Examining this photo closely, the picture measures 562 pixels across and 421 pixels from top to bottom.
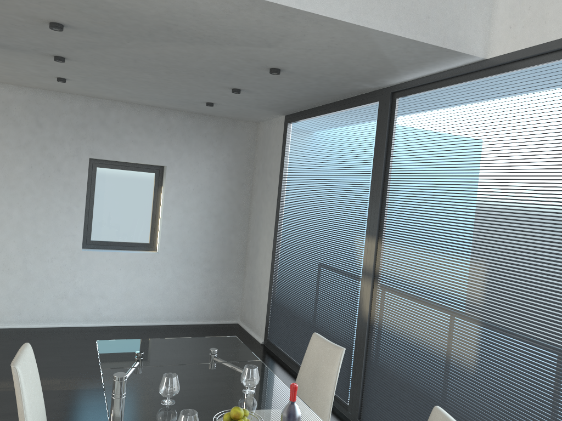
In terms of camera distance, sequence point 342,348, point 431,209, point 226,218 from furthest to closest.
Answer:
point 226,218, point 431,209, point 342,348

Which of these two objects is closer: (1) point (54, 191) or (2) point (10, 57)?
(2) point (10, 57)

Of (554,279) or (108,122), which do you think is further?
(108,122)

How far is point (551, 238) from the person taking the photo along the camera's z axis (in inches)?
96.0

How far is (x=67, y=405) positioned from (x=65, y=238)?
2.39m

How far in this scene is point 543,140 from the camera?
256 cm

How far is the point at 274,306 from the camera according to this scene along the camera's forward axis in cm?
553

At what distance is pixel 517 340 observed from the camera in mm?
2613

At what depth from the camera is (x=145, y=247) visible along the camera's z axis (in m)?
6.21

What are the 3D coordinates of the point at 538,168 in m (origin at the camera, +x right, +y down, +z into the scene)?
(1.36, -0.22, 2.57)

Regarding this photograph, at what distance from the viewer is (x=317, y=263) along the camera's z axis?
15.4ft

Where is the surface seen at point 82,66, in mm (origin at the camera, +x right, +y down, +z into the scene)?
(-1677, -1219, 4104)

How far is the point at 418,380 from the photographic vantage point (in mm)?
3270

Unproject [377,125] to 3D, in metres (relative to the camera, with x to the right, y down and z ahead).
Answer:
(0.78, -0.69, 3.92)

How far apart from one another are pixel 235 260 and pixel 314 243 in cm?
200

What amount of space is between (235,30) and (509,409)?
2.59 metres

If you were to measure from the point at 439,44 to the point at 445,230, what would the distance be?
1.14 metres

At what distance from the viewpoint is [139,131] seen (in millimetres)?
5895

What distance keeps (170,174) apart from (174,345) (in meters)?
3.29

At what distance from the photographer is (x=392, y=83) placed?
3.72m

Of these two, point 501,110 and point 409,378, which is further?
point 409,378

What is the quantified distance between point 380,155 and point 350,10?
1.52 m

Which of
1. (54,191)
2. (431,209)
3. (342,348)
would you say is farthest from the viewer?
(54,191)
